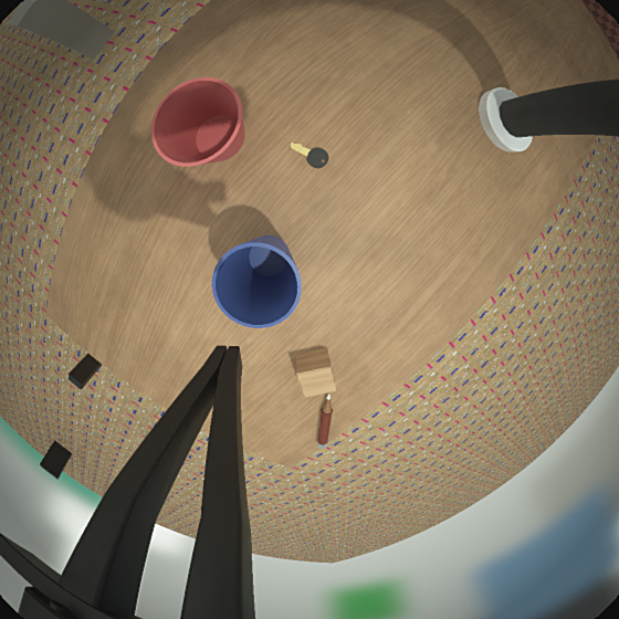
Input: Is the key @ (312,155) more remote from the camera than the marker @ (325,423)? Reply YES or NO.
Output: NO
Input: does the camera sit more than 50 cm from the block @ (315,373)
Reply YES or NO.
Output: NO
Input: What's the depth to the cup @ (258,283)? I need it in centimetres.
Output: Around 26.9 cm
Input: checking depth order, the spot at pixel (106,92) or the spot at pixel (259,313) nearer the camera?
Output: The spot at pixel (259,313)
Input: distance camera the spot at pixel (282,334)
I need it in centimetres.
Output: Around 32.8 cm
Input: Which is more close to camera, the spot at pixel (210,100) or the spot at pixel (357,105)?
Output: The spot at pixel (210,100)
